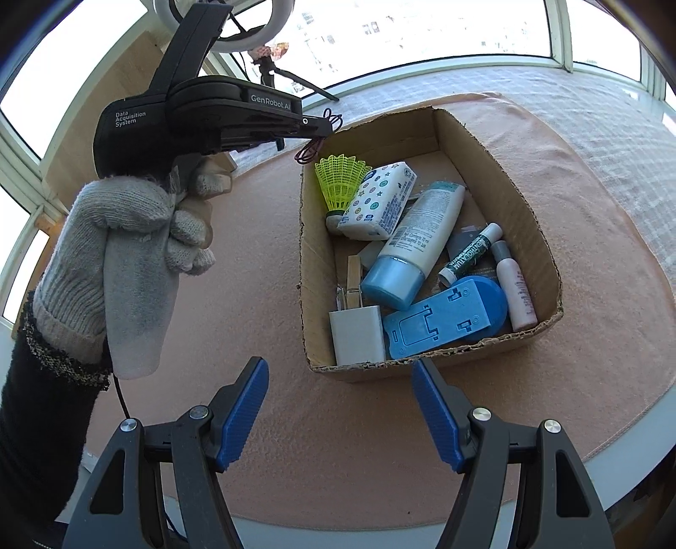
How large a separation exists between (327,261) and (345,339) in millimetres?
86

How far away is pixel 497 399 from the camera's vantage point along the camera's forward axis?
0.156 m

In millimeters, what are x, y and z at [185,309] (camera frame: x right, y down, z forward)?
(-224, 24, 332)

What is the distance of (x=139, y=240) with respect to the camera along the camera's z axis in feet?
0.345

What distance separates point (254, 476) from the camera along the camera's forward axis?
7.58 inches

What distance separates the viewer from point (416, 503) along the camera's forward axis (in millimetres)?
142

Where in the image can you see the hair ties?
(311, 149)

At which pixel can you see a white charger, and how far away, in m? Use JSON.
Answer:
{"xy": [356, 336], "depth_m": 0.180}

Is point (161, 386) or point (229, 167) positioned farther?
point (229, 167)

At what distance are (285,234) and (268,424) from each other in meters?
0.217

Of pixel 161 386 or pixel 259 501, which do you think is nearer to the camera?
pixel 259 501

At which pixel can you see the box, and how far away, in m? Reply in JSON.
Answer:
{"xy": [532, 236], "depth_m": 0.144}

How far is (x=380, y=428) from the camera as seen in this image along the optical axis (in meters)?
0.180

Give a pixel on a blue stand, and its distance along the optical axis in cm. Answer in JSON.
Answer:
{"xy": [448, 316], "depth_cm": 17.3}

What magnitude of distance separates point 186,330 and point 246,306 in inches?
4.46

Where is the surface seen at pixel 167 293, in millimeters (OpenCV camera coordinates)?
(-101, 0, 129)

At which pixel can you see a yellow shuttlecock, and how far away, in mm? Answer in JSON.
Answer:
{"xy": [339, 181], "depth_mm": 246}

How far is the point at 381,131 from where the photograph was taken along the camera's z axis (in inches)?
10.30

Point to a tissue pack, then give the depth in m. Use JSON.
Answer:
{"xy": [380, 200], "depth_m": 0.205}

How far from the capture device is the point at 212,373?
26.3 centimetres

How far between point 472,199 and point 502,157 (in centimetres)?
9.7

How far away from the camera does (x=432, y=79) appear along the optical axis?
0.401m

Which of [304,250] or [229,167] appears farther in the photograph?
[229,167]
